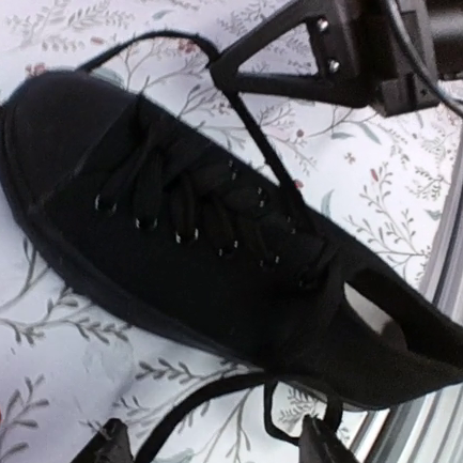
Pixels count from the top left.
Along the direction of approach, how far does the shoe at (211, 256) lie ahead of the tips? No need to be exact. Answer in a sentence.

Counting only the direction the gripper points, the shoe at (211, 256) is ahead of the jaw tips by 61 millimeters.

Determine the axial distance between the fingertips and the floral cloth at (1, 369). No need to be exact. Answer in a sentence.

Only counting the approach direction, the floral cloth is forward of the fingertip plane by 33 millimeters.

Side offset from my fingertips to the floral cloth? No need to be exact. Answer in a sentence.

I need to move sideways to line up with the floral cloth, and the move is 89 millimeters to the left.

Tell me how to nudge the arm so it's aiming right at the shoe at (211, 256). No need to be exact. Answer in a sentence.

To point right at the shoe at (211, 256), I need to shift 2 millimeters to the left and 27 millimeters up.

